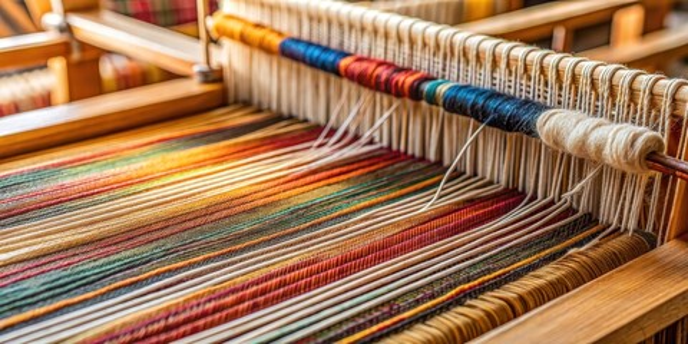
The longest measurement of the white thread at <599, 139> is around 0.3 feet.
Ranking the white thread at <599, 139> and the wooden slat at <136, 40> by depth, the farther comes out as the wooden slat.
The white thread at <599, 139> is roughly 0.1 feet across.
